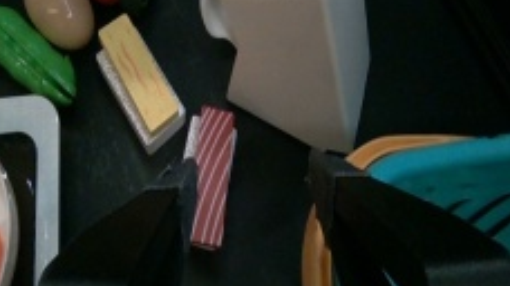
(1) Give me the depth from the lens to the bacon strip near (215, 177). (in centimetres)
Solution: Approx. 26 cm
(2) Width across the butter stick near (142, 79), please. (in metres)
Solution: Approx. 0.04 m
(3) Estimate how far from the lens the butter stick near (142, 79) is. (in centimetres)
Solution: Approx. 27 cm
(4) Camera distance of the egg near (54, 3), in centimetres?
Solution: Approx. 28 cm
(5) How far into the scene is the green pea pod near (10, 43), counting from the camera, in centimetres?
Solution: Approx. 28 cm
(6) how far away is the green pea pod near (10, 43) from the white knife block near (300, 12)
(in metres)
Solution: Approx. 0.23 m
